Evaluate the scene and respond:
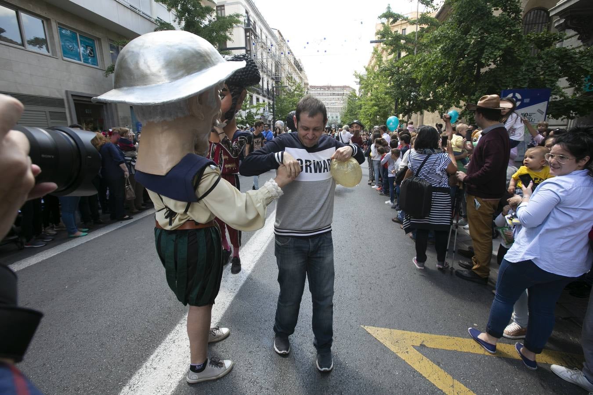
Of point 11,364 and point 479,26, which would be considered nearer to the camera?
point 11,364

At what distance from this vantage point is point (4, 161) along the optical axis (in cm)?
65

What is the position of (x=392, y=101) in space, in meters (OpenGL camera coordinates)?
(6.42, 6.42, -19.66)

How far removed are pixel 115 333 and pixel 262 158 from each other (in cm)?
204

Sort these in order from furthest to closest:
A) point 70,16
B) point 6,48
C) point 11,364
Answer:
1. point 70,16
2. point 6,48
3. point 11,364

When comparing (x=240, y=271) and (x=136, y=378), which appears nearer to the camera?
(x=136, y=378)

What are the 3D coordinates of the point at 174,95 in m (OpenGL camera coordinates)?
(-0.55, 0.46, -1.34)

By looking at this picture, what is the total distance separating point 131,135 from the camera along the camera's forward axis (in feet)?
25.2

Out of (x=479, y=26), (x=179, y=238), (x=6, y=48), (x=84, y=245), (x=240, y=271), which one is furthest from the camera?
(x=6, y=48)

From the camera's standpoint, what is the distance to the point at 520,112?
18.4 feet

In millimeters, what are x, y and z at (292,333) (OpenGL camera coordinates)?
(-31, -1131, -2447)

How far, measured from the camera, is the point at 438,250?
12.5ft

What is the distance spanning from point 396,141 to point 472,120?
5.76ft

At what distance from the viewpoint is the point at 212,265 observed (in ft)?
6.02

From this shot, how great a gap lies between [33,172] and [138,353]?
2047 millimetres

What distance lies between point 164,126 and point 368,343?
2.24 m

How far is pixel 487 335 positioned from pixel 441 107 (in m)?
12.5

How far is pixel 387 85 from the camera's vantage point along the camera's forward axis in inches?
771

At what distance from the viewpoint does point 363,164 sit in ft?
52.6

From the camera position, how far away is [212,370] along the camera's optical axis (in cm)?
207

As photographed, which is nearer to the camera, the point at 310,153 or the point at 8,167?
the point at 8,167

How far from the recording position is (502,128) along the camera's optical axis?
126 inches

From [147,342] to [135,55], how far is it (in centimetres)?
218
